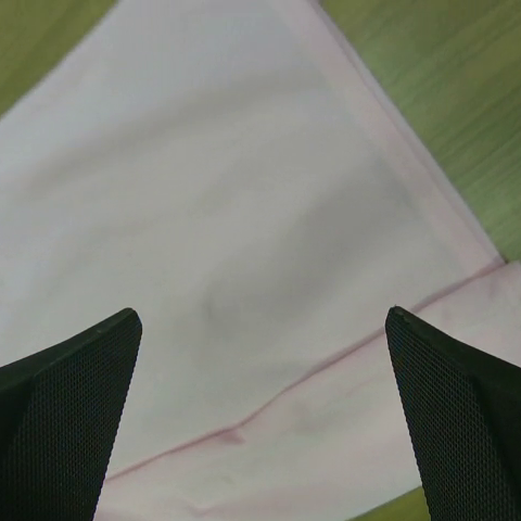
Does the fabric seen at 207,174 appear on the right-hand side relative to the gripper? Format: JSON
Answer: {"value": false}
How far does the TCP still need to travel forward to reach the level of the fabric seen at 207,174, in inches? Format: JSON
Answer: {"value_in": 5.2}
